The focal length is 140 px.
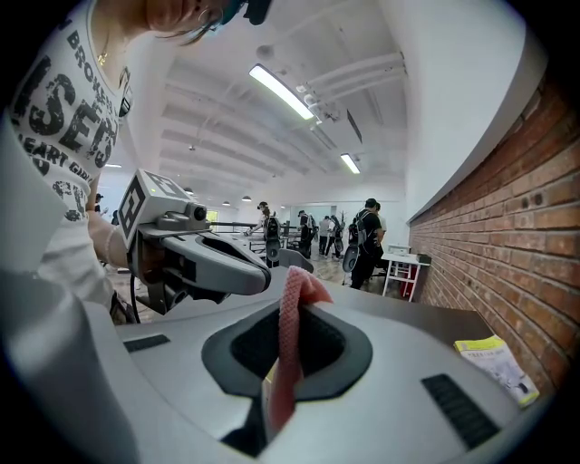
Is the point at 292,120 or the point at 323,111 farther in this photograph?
the point at 292,120

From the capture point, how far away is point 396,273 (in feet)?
5.008

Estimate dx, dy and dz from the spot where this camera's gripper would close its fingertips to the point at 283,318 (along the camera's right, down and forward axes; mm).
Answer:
(1, 5, -27)

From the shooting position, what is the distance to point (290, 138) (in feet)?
11.325

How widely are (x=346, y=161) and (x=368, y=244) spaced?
2683 mm

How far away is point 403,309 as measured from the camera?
443 mm

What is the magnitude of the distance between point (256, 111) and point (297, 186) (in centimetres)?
365.7

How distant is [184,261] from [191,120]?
160.80 inches

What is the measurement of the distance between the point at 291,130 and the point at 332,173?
280.8cm

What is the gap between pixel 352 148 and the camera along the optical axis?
9.083ft

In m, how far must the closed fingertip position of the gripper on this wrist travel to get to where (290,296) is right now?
0.023

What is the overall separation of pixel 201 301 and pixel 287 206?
18.380 feet

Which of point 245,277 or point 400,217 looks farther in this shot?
point 400,217

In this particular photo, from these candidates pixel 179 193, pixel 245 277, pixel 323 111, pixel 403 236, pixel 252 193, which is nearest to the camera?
pixel 245 277

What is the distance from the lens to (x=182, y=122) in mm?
2273

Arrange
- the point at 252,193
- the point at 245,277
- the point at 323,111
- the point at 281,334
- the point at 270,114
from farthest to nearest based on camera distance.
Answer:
the point at 252,193
the point at 270,114
the point at 323,111
the point at 245,277
the point at 281,334

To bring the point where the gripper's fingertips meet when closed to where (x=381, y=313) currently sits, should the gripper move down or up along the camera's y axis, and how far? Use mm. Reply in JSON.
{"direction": "down", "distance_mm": 283}

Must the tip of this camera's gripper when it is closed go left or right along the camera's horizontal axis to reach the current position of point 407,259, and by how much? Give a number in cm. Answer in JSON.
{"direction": "right", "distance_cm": 157.1}

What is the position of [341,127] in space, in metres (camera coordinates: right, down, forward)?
(0.901, -1.882, 2.090)

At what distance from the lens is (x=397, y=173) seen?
3.977 m

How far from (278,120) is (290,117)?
298 millimetres

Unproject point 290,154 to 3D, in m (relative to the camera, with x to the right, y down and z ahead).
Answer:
(-0.061, -2.624, 4.420)

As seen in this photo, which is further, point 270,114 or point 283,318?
point 270,114

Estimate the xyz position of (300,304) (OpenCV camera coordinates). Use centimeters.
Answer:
(0.6, 5.4, 9.0)

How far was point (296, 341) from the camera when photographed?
0.078 metres

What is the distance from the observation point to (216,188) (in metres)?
5.429

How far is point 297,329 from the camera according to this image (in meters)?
0.079
